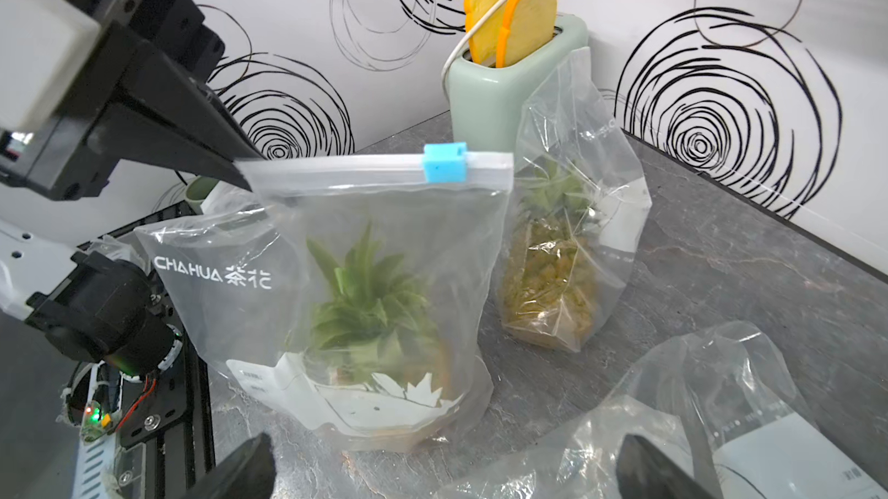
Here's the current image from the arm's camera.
Query: Suppose a radar at the camera lens pinged once. Would the echo off the blue slider arrive after the echo off the pineapple?
Result: no
Query: Is it correct to say that the blue slider sits farther from the camera than the pineapple?
Result: no
Query: Reading the picture upward from its lower edge, which comes last, the pineapple or the blue slider?
Result: the blue slider
